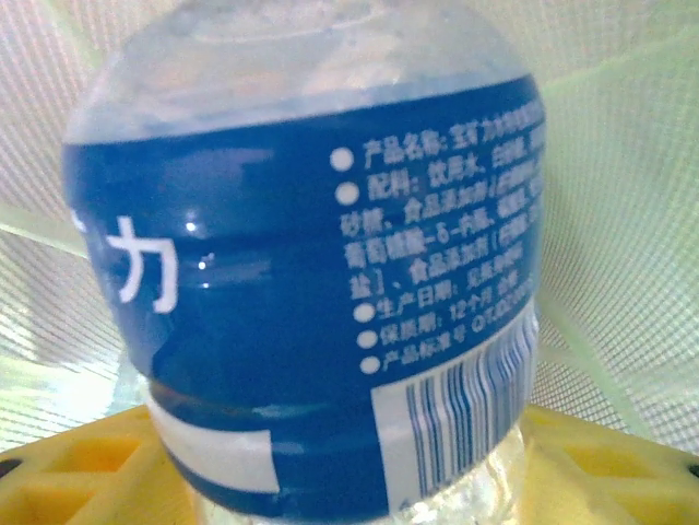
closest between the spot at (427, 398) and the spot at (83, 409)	The spot at (427, 398)
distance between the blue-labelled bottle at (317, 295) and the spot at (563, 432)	5.2 cm
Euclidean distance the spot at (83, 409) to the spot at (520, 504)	17.9 cm
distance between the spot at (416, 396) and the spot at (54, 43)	13.5 cm
